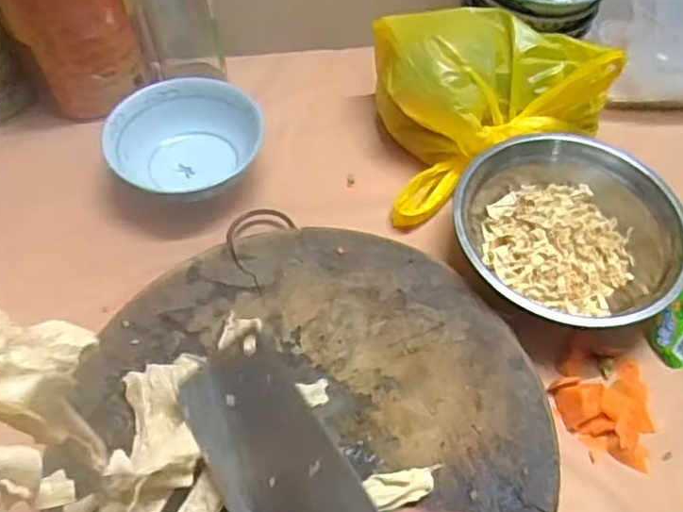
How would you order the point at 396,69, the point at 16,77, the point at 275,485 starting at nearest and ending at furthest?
1. the point at 275,485
2. the point at 396,69
3. the point at 16,77

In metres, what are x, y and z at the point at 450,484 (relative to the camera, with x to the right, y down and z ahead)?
(0.077, 0.162, 0.451)

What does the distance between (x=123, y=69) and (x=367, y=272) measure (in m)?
0.364

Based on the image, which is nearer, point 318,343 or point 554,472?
point 554,472

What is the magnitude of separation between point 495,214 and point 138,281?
341mm

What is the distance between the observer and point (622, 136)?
715 millimetres

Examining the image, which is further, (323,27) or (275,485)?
(323,27)

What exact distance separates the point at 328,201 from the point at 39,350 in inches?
15.49

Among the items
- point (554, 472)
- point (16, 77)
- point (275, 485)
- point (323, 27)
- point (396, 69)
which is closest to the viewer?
point (275, 485)

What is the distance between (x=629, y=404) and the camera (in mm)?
515

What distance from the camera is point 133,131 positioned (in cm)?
64.5

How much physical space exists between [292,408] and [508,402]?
0.171 m

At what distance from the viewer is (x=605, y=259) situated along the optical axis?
0.596 metres

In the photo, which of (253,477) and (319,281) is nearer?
(253,477)

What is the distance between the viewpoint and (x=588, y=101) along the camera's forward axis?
63.4 cm

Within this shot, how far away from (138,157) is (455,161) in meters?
0.312

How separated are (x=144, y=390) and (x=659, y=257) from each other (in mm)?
455

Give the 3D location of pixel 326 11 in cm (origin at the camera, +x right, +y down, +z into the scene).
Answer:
(-1.7, -29.8, 78.8)

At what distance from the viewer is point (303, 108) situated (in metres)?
0.711

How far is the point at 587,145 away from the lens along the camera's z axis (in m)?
0.589

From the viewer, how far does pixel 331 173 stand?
2.208 ft

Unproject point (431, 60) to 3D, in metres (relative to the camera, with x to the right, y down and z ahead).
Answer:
(0.085, -0.185, 0.602)

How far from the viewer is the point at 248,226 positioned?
0.617 meters
